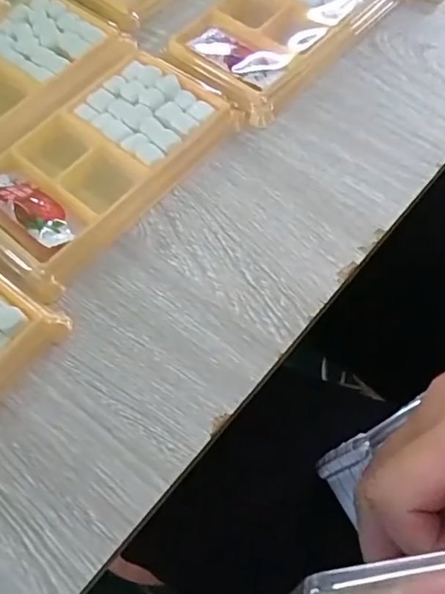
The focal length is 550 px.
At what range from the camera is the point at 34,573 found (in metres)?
0.196

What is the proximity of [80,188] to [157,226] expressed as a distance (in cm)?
4.5

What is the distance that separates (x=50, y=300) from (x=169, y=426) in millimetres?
79

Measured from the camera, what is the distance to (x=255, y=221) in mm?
258

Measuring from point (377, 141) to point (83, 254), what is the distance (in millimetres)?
154

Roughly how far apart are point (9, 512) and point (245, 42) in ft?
0.836

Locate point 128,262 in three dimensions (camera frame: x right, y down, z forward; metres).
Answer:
(-0.043, -0.016, 0.252)

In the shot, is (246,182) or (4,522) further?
(246,182)

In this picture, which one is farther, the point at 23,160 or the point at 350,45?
the point at 350,45

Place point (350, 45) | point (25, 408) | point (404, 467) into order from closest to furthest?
point (404, 467) → point (25, 408) → point (350, 45)

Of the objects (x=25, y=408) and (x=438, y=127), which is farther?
(x=438, y=127)

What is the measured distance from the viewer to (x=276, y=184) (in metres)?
0.267

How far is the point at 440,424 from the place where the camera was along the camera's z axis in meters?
0.189

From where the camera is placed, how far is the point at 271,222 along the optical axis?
0.843 feet

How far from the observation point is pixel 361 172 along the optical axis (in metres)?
0.266

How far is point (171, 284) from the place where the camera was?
245 mm

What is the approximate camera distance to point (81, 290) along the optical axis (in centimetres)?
24.6

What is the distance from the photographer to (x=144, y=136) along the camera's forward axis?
0.884 ft

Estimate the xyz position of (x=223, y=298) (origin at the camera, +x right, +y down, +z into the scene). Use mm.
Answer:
(0, 0, 241)

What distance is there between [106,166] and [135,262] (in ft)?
0.177

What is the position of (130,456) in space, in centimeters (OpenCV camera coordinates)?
(-3.6, 6.2, 21.2)

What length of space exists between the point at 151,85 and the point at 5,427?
0.593 feet

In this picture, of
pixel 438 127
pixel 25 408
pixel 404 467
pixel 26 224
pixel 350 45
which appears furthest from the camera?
pixel 350 45
